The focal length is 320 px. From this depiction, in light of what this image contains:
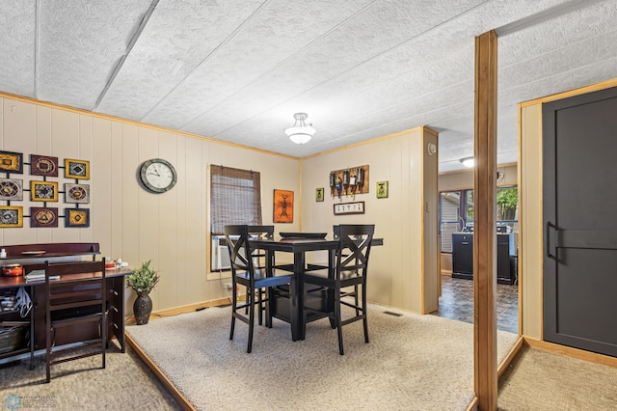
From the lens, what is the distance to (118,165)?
12.0 feet

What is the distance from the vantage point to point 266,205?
509cm

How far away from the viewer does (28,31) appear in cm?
201

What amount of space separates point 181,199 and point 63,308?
2.01 m

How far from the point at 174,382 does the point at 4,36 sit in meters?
2.52

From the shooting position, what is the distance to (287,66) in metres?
2.48

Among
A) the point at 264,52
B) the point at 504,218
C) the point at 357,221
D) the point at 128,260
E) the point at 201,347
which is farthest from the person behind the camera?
the point at 504,218

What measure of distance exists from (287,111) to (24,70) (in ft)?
7.26

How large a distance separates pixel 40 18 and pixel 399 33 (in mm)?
2188

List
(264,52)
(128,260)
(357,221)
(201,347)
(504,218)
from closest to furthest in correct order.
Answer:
1. (264,52)
2. (201,347)
3. (128,260)
4. (357,221)
5. (504,218)

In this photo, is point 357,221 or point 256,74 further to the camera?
point 357,221

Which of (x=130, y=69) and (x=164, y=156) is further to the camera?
(x=164, y=156)

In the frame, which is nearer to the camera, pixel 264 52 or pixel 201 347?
pixel 264 52

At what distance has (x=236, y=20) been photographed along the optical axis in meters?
1.94

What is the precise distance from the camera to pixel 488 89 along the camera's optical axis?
1.95m

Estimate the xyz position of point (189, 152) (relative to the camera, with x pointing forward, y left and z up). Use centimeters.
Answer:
(428, 159, 70)

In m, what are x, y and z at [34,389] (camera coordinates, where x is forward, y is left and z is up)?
(2.21, 1.89, -1.27)

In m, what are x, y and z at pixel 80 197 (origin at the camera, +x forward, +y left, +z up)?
(3.38, 2.41, 0.09)

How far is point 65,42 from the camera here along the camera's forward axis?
2145 millimetres

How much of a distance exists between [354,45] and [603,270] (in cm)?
274

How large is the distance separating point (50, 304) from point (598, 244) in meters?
4.44

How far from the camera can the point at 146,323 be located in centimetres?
351

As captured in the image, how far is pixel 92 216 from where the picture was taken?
11.3 ft
